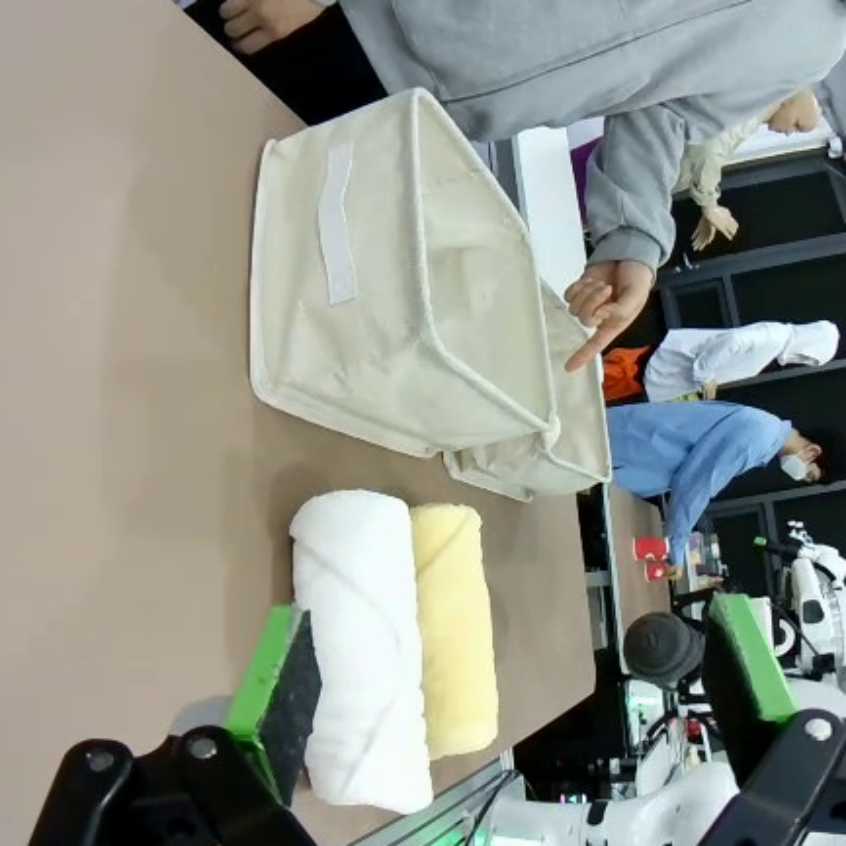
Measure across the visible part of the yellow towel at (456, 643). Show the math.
True span: about 21.0 cm
Opposite edges: (445, 504), (465, 754)
Span in pixels = sqrt((465 - 445)^2 + (754 - 504)^2) = 251 px
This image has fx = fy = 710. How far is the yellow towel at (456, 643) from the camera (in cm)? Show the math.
Depth = focal length * true span / span in pixels = 710 * 21.0 / 251 = 59.4 cm
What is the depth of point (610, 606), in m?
1.971
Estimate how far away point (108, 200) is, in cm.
34.9
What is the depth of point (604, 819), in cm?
93.7
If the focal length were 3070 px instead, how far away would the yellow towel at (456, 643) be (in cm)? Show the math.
Depth = focal length * true span / span in pixels = 3070 * 21.0 / 251 = 256.9 cm
